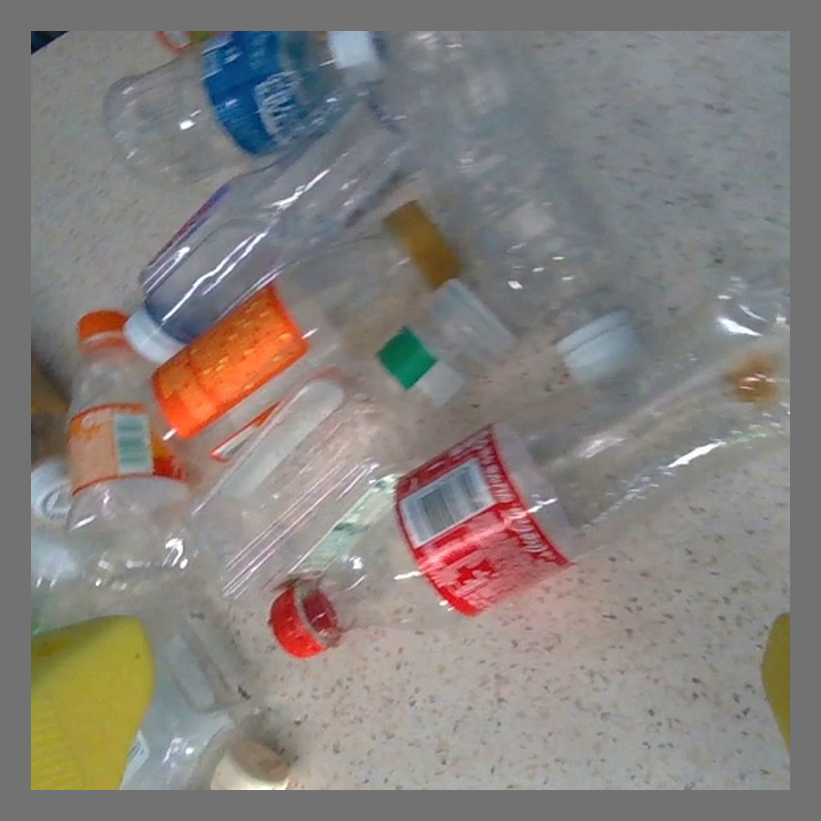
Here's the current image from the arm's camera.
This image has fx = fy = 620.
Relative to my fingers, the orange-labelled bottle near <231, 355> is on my left.
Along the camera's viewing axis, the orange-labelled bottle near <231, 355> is 10.7 inches out.
